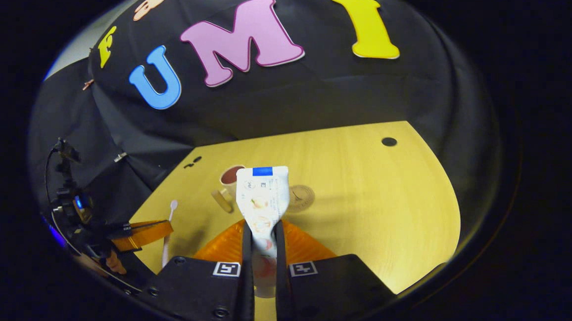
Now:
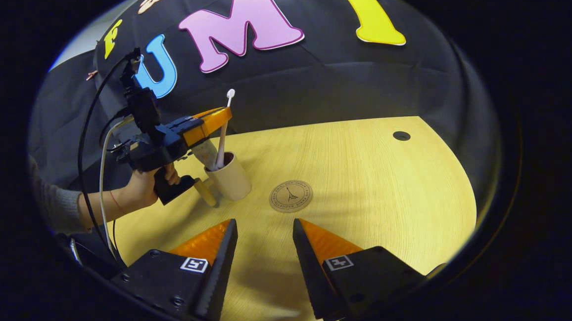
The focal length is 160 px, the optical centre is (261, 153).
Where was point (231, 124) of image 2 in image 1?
[234, 131]
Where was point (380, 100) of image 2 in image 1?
[371, 108]
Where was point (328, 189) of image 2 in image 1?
[327, 192]
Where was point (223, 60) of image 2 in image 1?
[227, 75]
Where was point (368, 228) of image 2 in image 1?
[359, 222]
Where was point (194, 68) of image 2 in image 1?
[198, 81]
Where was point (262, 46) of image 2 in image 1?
[265, 63]
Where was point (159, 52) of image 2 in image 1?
[160, 63]
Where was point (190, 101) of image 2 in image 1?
[195, 112]
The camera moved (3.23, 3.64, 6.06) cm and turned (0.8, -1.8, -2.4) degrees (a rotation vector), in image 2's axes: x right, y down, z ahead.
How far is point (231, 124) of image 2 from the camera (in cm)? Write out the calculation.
In image 1: (234, 131)
Lens distortion: small
Corrected for the turn = (234, 131) rotated by (-0.8, 1.8, 2.4) degrees = (240, 132)
Disparity in x = 240 - 231 = 9 px, too small to triangulate
Depth ≈ 65.1 cm
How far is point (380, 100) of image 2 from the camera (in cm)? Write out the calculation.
In image 1: (371, 108)
Lens distortion: too large to triangulate
Depth ≈ 37.3 cm
